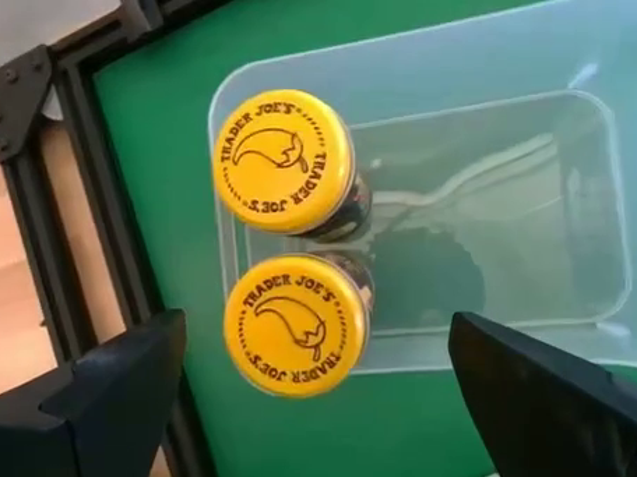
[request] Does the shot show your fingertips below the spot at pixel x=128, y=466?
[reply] no
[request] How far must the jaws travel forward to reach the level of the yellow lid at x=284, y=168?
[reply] 0.06 metres
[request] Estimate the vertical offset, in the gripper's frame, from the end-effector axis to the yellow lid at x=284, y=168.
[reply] up 0.03 metres
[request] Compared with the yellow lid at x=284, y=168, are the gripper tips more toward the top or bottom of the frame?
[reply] bottom
